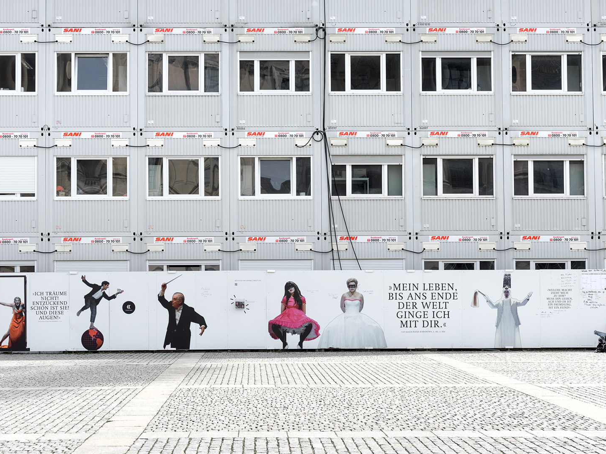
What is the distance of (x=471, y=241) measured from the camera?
859 inches

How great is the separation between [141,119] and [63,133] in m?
2.14

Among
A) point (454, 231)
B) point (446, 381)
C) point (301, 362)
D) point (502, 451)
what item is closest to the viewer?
point (502, 451)

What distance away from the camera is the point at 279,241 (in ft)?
71.0

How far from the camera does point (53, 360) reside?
56.3 feet

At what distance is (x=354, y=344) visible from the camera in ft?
63.4

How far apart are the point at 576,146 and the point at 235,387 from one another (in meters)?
14.1

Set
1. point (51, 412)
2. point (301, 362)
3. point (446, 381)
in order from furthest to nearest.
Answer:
point (301, 362), point (446, 381), point (51, 412)

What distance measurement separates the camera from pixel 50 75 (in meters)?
22.0

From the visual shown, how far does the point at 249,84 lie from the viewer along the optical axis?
22189 millimetres

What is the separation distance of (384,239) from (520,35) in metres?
6.91

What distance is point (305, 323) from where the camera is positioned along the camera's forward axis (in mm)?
19250

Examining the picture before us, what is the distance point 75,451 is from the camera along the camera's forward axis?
7.23 m

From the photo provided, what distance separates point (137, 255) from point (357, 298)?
626 centimetres

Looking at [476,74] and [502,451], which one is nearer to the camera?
[502,451]

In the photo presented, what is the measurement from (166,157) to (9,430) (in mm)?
14247

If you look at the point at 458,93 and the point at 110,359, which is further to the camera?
the point at 458,93

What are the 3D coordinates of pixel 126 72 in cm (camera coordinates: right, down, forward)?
(-489, -429, 2213)

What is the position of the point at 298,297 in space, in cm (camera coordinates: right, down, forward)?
(-11, 171, 1928)

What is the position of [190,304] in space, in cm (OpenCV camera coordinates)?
(-272, 186, 1926)

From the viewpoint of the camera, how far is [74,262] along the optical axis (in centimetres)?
2158

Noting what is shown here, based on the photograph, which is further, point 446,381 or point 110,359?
point 110,359

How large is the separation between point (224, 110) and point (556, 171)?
9416 mm
